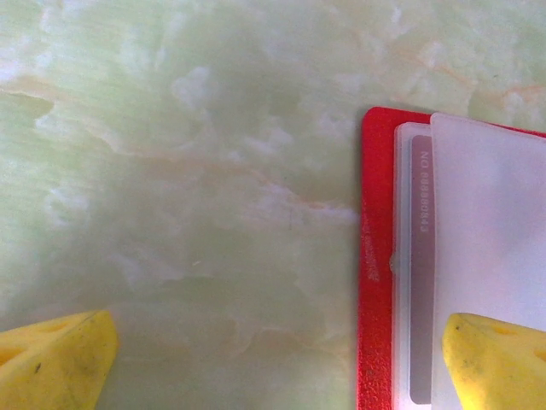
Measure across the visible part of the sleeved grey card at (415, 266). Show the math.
Real span: about 1.4 cm
Opposite edges: (392, 266), (433, 266)
Span in the image = 433 - 392 = 41 px
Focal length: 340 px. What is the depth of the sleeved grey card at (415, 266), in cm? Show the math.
Distance = focal length * real span / span in the image = 340 * 1.4 / 41 = 11.6 cm
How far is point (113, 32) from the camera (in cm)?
10.6
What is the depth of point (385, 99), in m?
0.123
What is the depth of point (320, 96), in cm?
11.8
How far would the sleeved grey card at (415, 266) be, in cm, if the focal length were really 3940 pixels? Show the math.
Distance = focal length * real span / span in the image = 3940 * 1.4 / 41 = 134.5 cm
